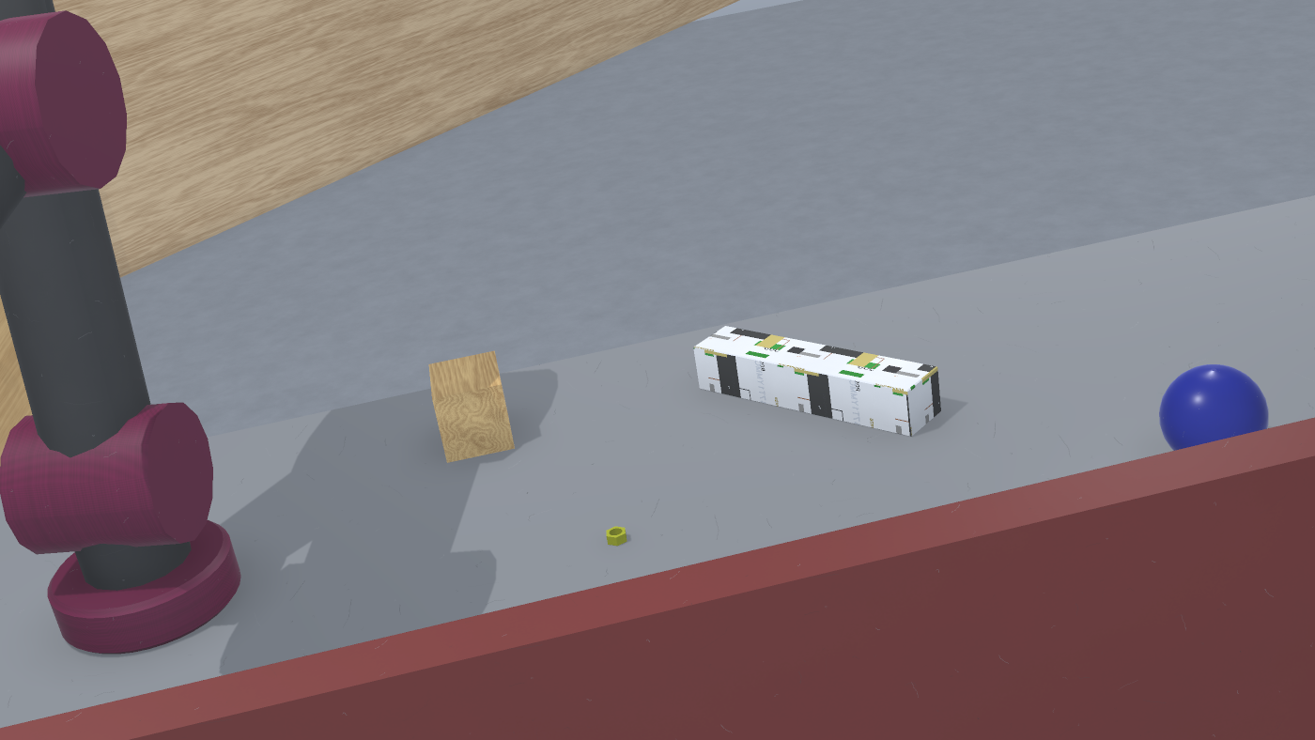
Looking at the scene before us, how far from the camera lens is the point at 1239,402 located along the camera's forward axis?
0.975 meters

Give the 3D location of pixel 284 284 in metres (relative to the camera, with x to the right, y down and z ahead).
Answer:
(-0.882, -0.203, 3.683)

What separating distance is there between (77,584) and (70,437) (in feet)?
0.377

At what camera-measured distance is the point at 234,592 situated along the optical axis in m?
1.043

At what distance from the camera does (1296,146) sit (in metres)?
3.517

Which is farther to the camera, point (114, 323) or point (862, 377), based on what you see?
point (862, 377)

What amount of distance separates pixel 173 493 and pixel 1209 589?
0.708 m

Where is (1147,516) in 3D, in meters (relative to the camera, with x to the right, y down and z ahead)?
(0.141, 0.042, 0.450)

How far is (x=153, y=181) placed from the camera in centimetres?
392.9

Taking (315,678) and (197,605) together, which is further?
(197,605)

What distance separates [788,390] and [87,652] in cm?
52.1

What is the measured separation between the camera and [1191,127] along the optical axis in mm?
3734

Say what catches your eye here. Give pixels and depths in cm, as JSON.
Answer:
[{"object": "ball", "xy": [1211, 407], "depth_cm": 97.6}, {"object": "box", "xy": [819, 379], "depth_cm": 114.2}]

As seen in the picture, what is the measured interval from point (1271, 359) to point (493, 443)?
0.576 metres

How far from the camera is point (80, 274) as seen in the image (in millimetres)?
947

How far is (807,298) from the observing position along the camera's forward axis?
315.3 centimetres

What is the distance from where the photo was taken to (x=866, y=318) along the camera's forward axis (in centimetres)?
130.2
